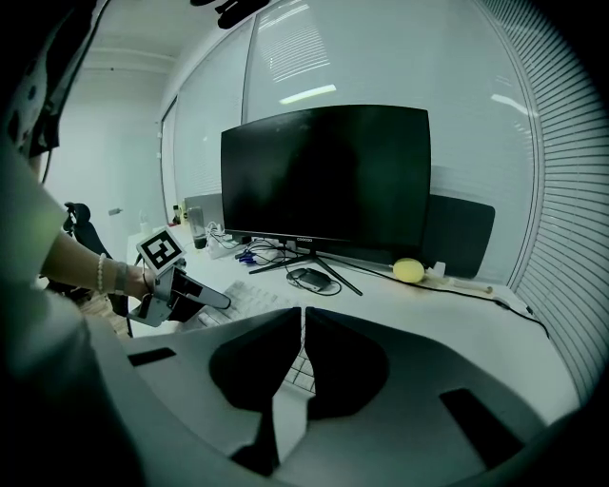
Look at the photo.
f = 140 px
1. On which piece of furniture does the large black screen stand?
On the white desk
2. Would you say point (432, 285) lies more than 0.22 metres from where the camera is? (Y/N)
Y.
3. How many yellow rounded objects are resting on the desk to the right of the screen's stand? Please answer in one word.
One
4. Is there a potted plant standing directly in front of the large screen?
No, there is not.
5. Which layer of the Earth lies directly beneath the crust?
The mantle
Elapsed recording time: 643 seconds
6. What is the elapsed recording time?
The elapsed recording time is 643 seconds.
